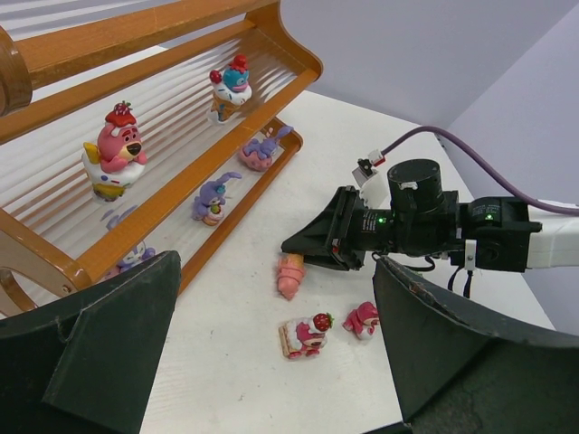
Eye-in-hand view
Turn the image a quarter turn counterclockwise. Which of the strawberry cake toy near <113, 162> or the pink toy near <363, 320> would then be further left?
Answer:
the strawberry cake toy
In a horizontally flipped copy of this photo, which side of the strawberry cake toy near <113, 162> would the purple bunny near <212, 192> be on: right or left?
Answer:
left
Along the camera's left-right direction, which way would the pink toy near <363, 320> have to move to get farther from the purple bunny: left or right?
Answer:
right
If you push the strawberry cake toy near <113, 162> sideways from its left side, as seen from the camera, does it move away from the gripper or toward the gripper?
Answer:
toward the gripper
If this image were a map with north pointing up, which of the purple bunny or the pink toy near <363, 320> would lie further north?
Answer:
the purple bunny
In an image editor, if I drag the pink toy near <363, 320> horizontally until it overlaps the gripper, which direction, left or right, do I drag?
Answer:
left
